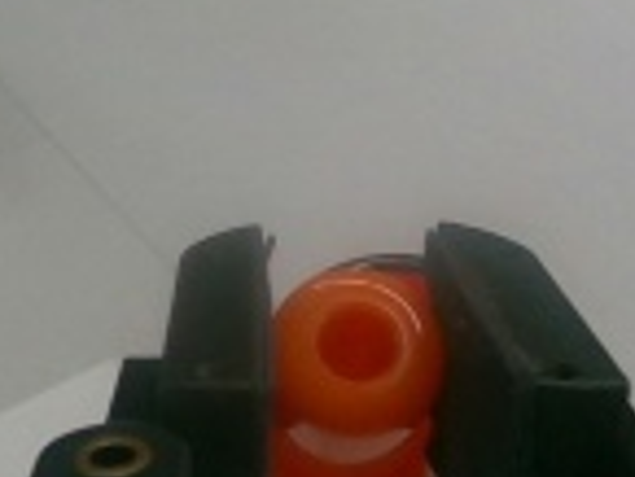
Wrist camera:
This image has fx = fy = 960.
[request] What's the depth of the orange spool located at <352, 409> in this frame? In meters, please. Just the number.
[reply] 0.092
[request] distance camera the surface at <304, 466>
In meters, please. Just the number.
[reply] 0.095
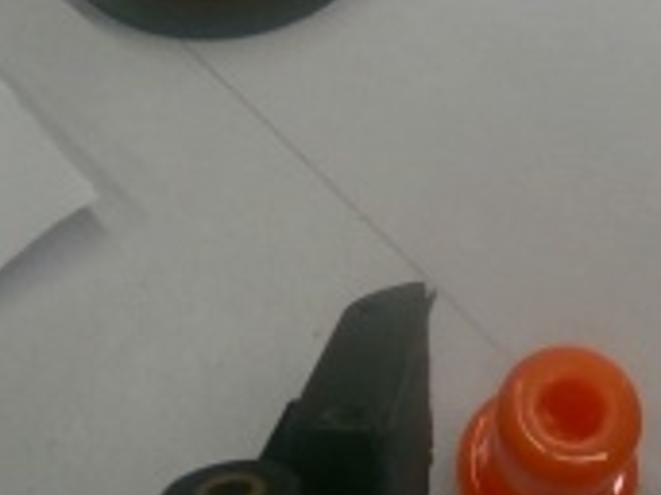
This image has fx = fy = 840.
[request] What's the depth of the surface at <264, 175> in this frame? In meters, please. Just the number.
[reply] 0.164
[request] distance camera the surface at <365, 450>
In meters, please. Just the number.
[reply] 0.071
